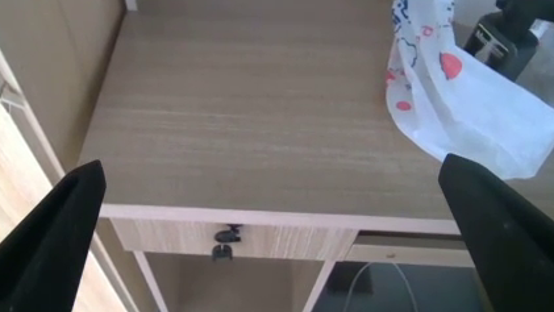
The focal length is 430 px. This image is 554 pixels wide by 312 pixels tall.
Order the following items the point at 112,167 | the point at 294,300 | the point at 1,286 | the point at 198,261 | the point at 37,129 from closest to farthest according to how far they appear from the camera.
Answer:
the point at 1,286, the point at 37,129, the point at 112,167, the point at 294,300, the point at 198,261

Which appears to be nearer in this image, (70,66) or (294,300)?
(70,66)

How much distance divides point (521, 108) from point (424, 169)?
0.353 feet

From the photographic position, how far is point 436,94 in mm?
484

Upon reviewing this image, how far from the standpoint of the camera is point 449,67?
18.17 inches

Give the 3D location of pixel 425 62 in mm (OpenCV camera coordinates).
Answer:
(157, -99, 494)

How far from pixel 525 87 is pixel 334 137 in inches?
10.50

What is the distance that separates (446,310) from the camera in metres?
1.131

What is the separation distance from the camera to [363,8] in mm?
674

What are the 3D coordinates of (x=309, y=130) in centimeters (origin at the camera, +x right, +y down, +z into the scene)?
(3.6, -2.7, 51.1)

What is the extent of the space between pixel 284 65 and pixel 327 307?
0.736 m

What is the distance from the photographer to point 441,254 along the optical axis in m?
0.560

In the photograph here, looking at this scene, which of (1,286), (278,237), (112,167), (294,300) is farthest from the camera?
(294,300)

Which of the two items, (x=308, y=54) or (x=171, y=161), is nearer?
(x=171, y=161)

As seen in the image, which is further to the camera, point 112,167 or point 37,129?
point 112,167

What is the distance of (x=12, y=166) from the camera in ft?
1.444

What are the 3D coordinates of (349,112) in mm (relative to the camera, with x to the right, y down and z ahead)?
(85, -50, 537)

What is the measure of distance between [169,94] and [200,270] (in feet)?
1.962

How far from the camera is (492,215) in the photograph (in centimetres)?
10.9

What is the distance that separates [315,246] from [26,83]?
0.361m

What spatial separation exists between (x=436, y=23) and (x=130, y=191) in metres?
0.362

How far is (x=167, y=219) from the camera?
0.444 metres

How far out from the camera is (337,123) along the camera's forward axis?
52.5 cm
